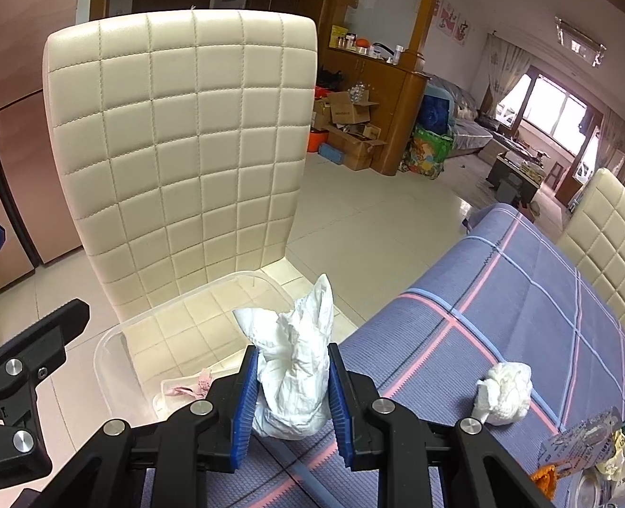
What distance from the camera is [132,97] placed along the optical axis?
10.13 inches

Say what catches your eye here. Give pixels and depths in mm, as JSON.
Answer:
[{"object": "crumpled white tissue", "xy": [294, 383], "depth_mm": 89}]

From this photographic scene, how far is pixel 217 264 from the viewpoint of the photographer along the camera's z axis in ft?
1.73

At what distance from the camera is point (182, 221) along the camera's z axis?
413 millimetres

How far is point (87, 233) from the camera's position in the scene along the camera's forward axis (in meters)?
0.30

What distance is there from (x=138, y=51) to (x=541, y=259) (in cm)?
60.0

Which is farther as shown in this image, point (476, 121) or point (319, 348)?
point (476, 121)

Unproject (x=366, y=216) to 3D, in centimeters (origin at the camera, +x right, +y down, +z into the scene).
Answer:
(32.1, -22.8, 171.4)

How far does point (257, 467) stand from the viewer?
114 millimetres

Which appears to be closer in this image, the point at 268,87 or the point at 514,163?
the point at 268,87

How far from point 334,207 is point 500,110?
497.2 centimetres

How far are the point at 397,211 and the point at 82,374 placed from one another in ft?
6.19

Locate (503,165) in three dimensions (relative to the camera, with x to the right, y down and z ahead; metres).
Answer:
(2.055, -0.982, 2.538)

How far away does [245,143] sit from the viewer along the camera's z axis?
407mm

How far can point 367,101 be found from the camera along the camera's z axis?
192.1 centimetres

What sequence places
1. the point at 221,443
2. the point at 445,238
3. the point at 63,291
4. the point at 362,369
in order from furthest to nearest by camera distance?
the point at 445,238
the point at 63,291
the point at 362,369
the point at 221,443

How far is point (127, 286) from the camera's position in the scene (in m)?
0.40

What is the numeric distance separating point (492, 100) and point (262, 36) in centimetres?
587.4
